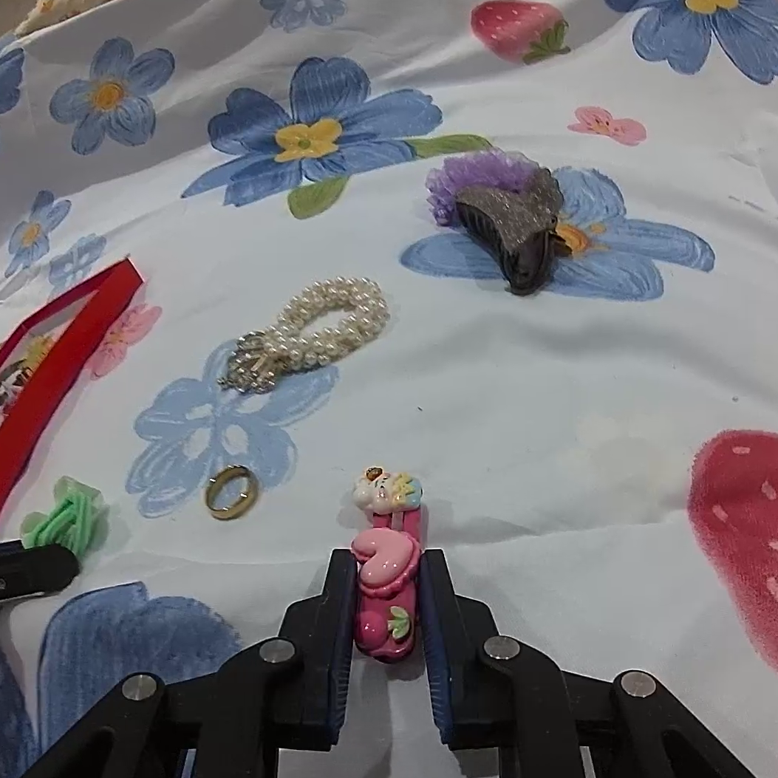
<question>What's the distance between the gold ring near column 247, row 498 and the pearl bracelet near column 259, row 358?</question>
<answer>About 8.1 centimeters</answer>
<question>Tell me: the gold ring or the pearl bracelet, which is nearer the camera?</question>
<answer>The gold ring</answer>
